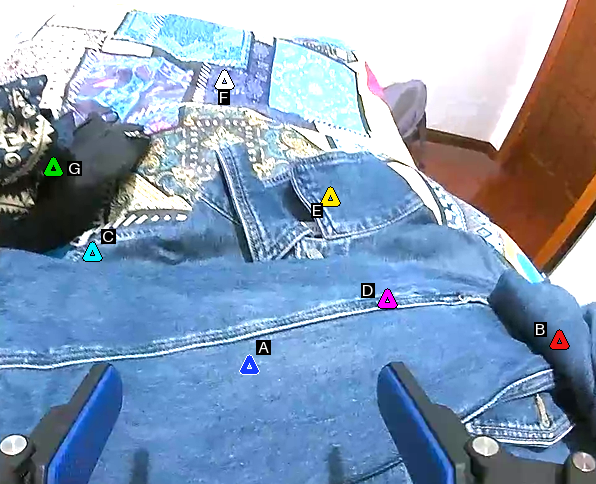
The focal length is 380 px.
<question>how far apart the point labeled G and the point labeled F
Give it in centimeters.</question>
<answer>41.2 cm</answer>
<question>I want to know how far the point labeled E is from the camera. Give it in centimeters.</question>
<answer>31.6 cm</answer>
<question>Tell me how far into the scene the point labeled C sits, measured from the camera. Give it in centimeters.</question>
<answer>27.0 cm</answer>
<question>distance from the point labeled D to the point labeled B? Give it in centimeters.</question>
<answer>12.8 cm</answer>
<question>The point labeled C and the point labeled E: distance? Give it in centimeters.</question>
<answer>19.8 cm</answer>
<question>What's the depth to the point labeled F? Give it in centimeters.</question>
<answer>59.9 cm</answer>
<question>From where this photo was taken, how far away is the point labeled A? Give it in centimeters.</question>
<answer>20.6 cm</answer>
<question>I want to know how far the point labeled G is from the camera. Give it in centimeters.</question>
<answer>25.6 cm</answer>
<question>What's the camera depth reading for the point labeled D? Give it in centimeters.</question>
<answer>25.0 cm</answer>
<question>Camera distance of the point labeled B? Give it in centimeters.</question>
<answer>20.7 cm</answer>
